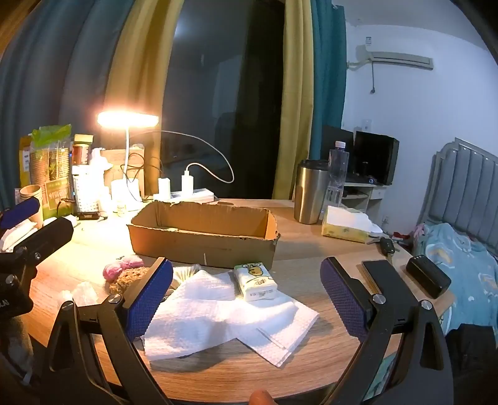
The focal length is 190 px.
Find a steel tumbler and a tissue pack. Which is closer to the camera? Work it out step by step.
Steel tumbler: pixel (309, 193), depth ~ 47.0 cm
Tissue pack: pixel (255, 280), depth ~ 24.8 cm
Compare the depths: 24.8 < 47.0
Answer: tissue pack
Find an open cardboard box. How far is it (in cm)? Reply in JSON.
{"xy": [202, 236], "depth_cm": 27.8}
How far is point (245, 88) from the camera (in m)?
0.978
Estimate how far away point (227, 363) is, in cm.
15.1
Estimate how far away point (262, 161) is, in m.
1.131
